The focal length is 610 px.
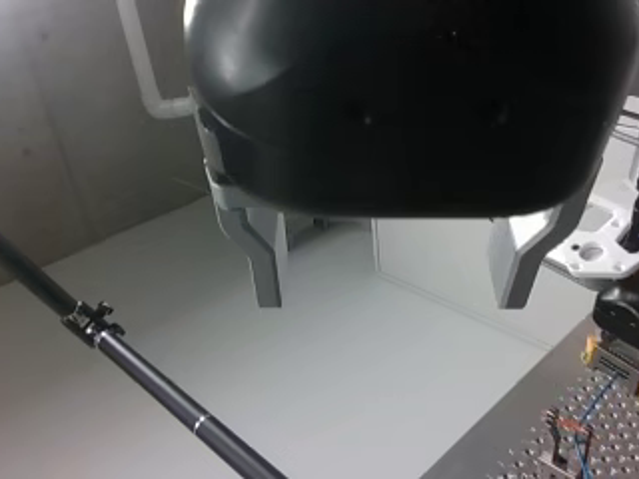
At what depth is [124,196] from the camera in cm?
273.9

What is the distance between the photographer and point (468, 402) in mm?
1636

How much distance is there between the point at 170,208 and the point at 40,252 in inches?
23.43

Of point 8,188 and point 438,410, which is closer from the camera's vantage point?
point 438,410

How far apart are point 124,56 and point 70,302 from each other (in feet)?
6.288

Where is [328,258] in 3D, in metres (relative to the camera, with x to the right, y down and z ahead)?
(0.035, 0.074, 2.366)

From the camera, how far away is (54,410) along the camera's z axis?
5.947 ft

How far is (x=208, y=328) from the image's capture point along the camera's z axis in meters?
2.048

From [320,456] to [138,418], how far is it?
0.561 m

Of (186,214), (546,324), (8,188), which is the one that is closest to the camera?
(546,324)

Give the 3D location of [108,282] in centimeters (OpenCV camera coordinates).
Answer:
(-81.6, 16.7, 239.1)

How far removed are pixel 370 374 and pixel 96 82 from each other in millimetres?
1633

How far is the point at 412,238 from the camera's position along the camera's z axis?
1.984 metres

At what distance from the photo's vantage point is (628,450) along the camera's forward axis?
0.594 m

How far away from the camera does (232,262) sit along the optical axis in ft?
7.914

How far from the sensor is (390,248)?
6.835 ft

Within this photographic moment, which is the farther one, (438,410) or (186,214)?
(186,214)

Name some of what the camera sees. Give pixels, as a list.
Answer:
- small clip (558,446)
